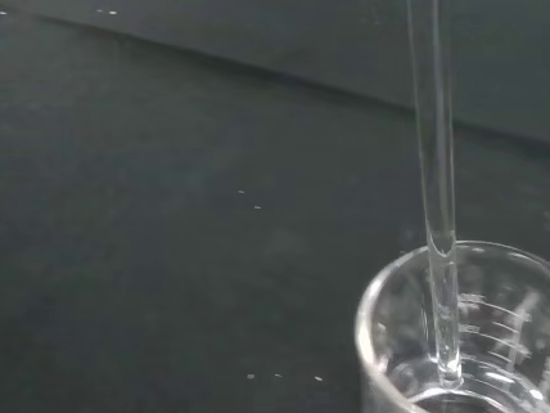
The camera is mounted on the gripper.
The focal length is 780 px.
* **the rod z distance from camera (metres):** 0.42
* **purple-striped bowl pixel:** purple-striped bowl not found
